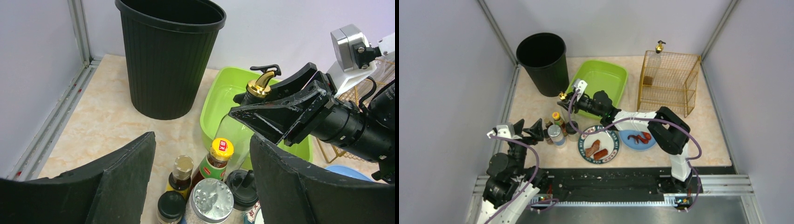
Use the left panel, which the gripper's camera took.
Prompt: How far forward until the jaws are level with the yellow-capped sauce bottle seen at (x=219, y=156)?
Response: Approximately 4.9 centimetres.

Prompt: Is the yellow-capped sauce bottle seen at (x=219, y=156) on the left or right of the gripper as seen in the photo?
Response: Right.

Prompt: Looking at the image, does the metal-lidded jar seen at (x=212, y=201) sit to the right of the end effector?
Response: Yes.

